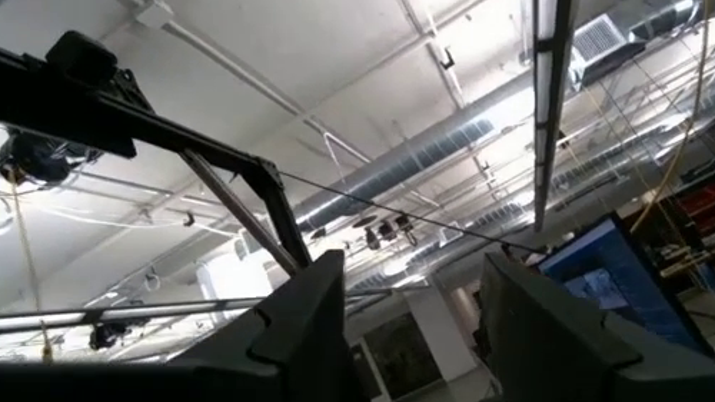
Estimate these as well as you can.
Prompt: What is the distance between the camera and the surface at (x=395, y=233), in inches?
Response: 201.5 in

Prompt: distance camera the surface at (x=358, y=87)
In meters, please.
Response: 3.184 m

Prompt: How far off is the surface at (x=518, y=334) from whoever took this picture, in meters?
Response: 0.084 m

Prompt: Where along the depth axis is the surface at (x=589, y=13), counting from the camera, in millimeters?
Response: 3376 mm

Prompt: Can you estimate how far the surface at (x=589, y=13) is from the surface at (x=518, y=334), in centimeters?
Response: 397.6 cm

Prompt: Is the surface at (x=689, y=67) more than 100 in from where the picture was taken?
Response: yes

